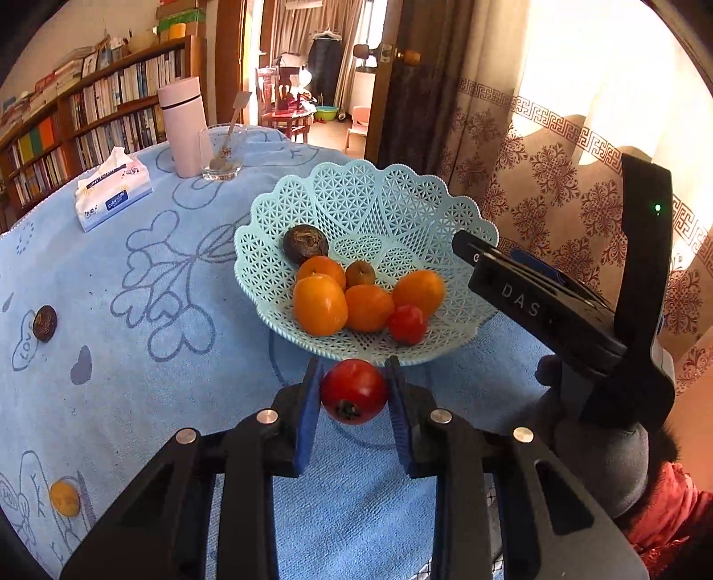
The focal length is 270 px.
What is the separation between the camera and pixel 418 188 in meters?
0.263

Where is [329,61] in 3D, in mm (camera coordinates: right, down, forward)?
(-378, -3640, 3133)

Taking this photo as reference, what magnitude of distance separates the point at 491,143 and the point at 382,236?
0.720 m

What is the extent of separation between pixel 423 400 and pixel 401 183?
0.235 m

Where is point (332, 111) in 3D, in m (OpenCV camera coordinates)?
(-0.314, -2.730, 3.438)

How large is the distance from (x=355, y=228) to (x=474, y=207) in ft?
0.396

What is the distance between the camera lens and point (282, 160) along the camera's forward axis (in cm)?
38.3

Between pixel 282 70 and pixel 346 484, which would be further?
pixel 282 70

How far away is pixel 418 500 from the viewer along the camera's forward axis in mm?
125

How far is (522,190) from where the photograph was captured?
57.7 cm

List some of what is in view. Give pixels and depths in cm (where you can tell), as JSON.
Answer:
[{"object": "blue towel cloth", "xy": [134, 402], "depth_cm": 13.8}, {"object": "dark brown fruit", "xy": [305, 244], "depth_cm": 22.1}, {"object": "spoon", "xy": [222, 154], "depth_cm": 31.6}, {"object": "tissue pack", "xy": [112, 194]}, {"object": "pink bottle", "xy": [183, 125], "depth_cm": 27.8}, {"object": "pale blue lattice fruit basket", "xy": [401, 201], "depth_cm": 27.1}]

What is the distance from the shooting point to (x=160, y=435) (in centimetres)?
13.0

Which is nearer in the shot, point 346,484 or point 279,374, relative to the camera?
point 346,484

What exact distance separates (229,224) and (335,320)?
18.8 cm

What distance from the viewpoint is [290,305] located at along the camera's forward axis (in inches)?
7.90

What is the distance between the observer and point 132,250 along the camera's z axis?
227 mm

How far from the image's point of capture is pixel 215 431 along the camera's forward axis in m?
0.142

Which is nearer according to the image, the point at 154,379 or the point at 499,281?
the point at 499,281
